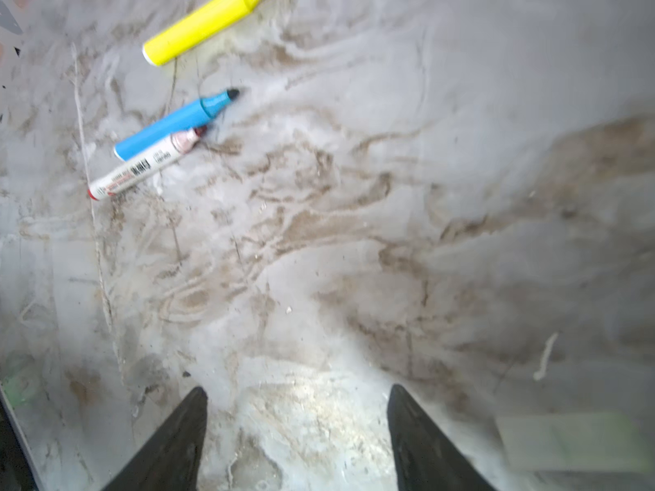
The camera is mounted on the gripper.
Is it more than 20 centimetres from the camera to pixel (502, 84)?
no
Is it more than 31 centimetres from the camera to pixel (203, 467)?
no
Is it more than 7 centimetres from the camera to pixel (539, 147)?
yes
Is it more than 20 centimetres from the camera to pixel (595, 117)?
no
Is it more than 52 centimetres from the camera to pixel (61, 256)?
no
